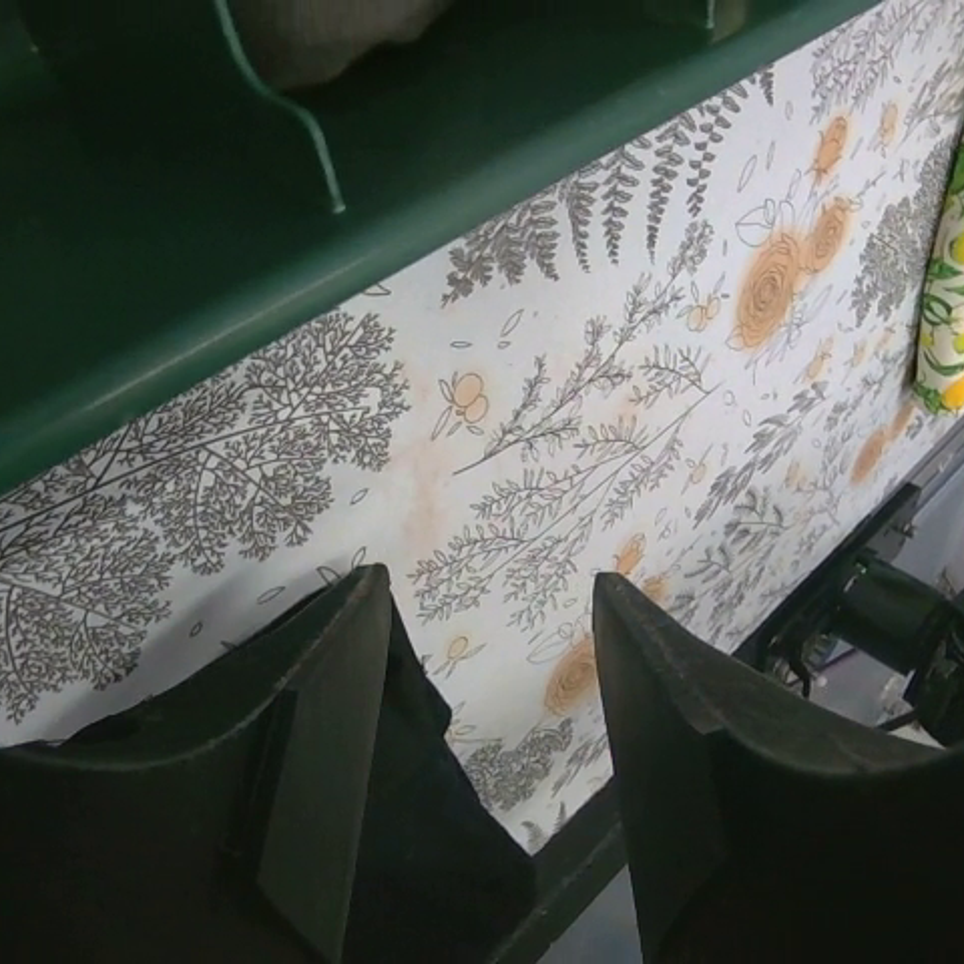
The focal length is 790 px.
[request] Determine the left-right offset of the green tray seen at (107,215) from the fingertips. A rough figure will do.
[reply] 4 cm left
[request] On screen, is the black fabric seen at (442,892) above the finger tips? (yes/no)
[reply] no
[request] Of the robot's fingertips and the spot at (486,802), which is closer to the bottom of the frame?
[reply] the spot at (486,802)
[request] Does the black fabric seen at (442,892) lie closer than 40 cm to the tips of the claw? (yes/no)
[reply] yes
